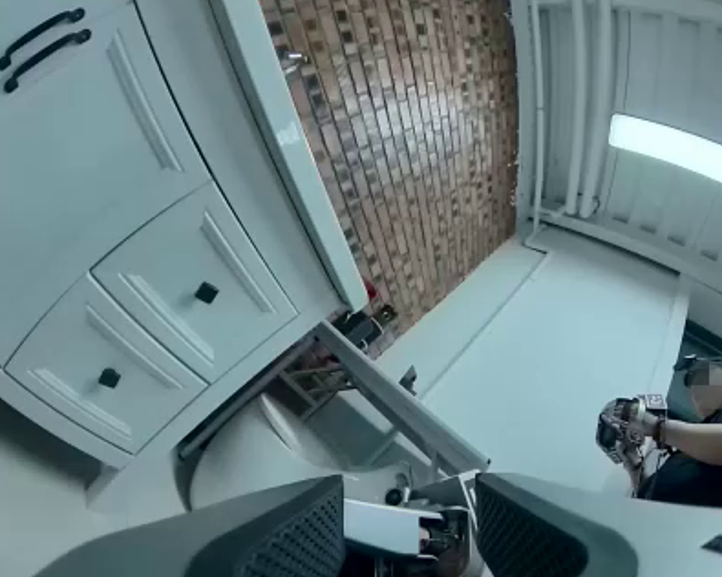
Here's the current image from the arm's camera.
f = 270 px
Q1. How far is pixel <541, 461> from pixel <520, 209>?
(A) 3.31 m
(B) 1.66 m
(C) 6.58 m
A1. (B)

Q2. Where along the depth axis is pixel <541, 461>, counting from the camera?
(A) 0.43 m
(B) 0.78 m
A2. (B)

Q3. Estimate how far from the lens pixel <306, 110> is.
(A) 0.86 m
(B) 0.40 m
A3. (A)

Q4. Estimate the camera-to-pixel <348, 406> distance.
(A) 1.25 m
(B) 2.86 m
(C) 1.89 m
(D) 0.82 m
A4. (A)

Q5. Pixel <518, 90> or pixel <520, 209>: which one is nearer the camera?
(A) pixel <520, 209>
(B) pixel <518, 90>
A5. (B)

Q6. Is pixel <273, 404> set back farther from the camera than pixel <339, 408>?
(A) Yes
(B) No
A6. (B)

